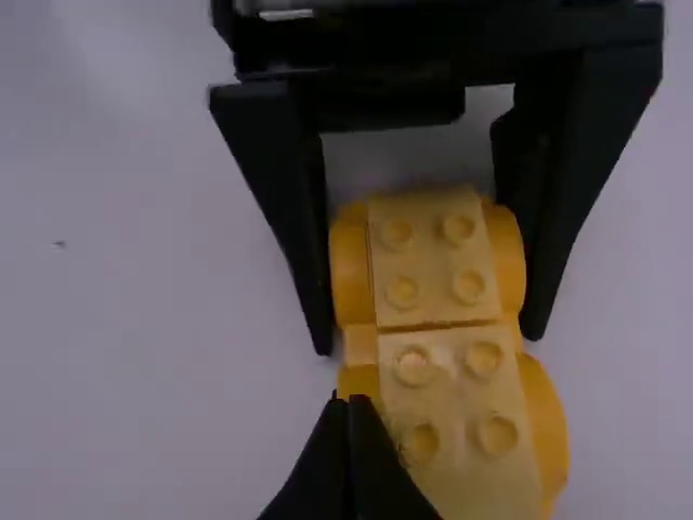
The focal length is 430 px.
how wide would u say the pale yellow block @ 429,246 is 1.2 inches
how far away is the pale yellow block @ 429,246 from the camera in this shot 4.5 inches
